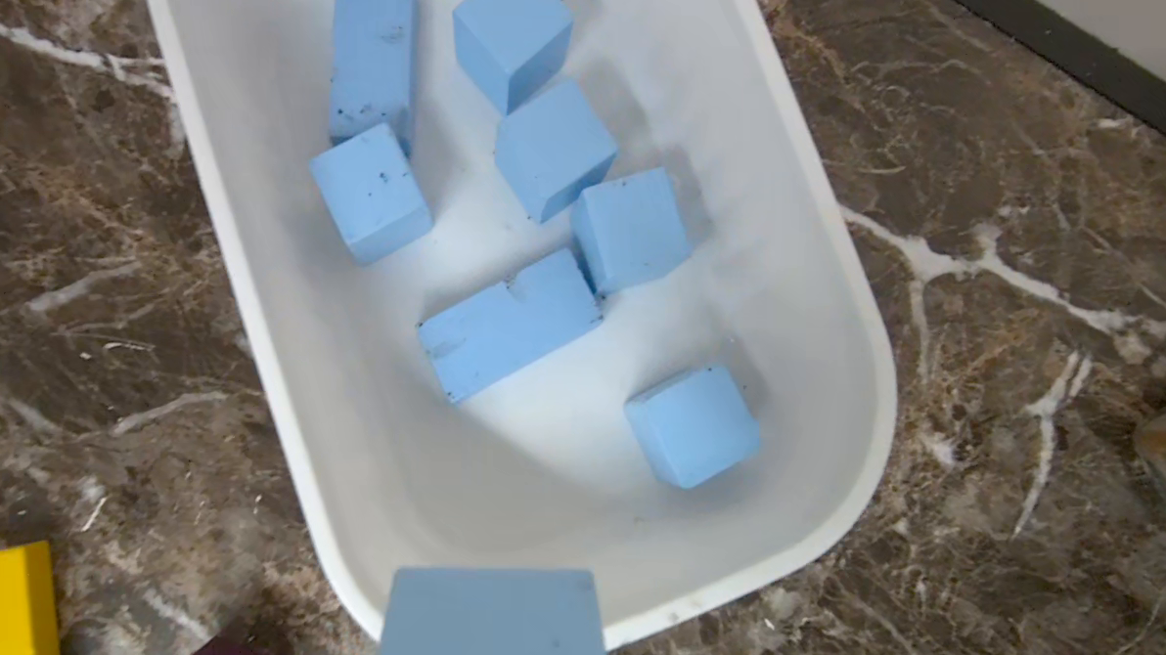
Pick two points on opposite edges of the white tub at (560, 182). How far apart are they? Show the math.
Physical size ≈ 16.4 cm
Opposite edges: (234, 289), (797, 106)
Size in pixels = √((797 − 234)² + (289 − 106)²) = 592 px
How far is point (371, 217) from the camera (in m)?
0.215
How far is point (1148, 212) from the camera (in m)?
0.257
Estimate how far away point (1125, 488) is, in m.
0.245
